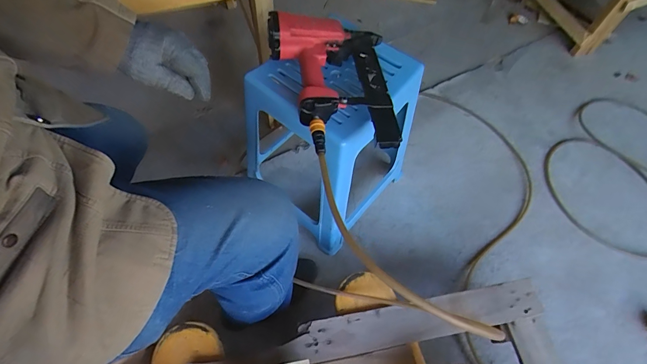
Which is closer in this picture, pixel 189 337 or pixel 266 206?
pixel 266 206

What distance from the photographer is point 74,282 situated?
0.335m

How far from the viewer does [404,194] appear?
3.749 ft

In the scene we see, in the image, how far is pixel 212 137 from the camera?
1247 mm

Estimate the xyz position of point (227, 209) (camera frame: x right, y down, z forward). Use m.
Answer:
(-0.129, 0.037, 0.457)

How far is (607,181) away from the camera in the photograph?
1.179 metres

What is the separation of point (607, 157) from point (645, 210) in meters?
0.226

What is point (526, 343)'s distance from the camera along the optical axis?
74.6 centimetres

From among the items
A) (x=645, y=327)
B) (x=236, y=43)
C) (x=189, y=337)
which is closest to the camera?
(x=189, y=337)

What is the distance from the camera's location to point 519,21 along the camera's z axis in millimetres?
1954

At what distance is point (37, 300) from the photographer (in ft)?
1.037

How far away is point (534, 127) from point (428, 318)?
1.015 metres

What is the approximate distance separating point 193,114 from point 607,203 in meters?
1.450

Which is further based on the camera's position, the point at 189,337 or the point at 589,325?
the point at 589,325

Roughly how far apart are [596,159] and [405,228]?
0.788 meters

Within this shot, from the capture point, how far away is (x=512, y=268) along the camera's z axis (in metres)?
1.012

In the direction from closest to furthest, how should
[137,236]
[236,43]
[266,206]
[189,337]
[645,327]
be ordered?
[137,236], [266,206], [189,337], [645,327], [236,43]

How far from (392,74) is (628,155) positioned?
1037mm

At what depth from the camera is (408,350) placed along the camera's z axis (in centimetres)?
71.4

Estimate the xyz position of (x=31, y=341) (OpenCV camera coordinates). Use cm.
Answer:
(-26.6, 14.5, 30.9)

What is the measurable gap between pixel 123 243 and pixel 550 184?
50.47 inches

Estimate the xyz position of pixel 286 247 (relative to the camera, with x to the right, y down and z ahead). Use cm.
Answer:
(-5.6, 10.0, 51.9)
